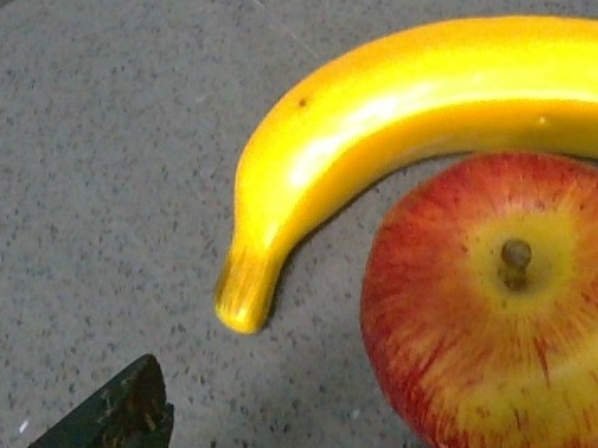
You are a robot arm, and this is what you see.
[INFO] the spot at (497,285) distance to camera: 13 centimeters
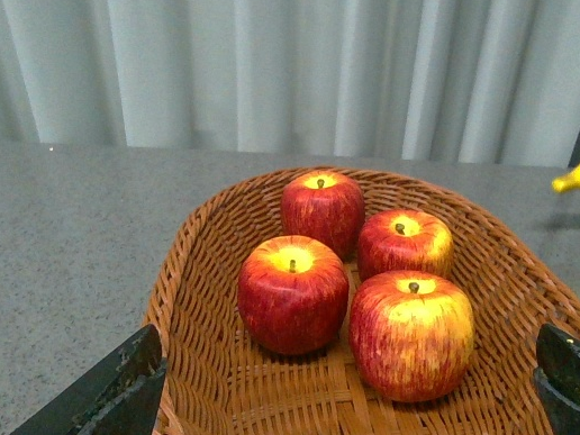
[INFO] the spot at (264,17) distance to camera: 58 centimeters
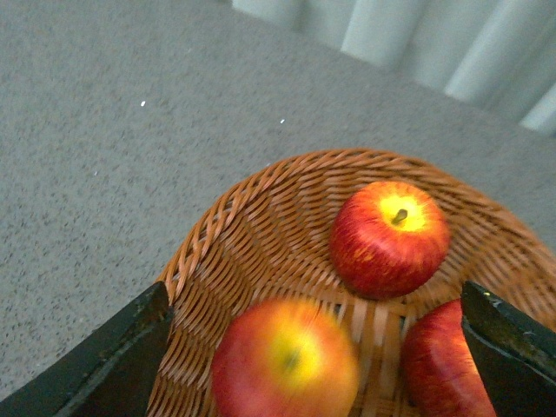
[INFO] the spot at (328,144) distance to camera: 34 centimeters
